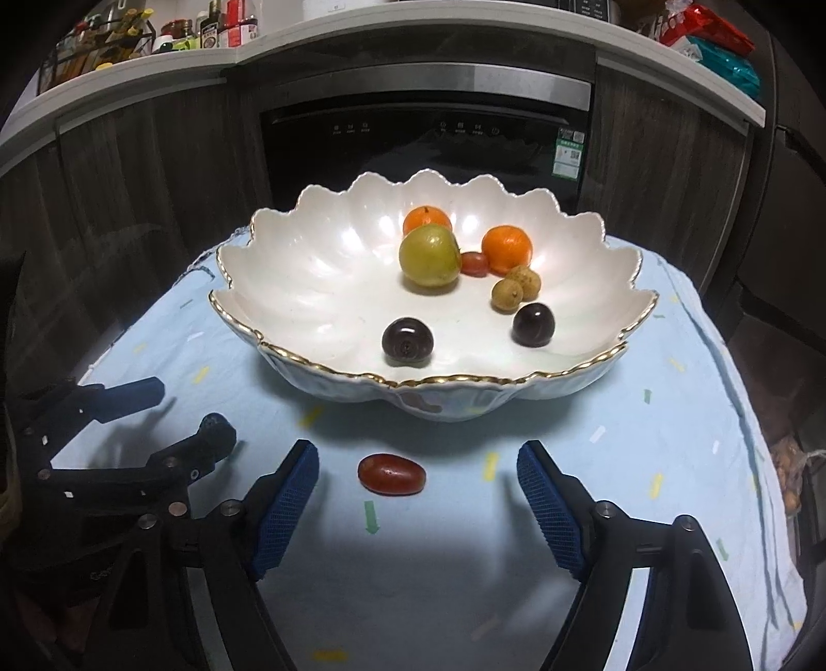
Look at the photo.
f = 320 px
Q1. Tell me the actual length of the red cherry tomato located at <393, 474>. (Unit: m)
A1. 0.030

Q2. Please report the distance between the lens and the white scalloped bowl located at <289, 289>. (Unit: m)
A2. 0.217

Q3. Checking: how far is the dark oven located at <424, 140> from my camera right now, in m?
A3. 0.428

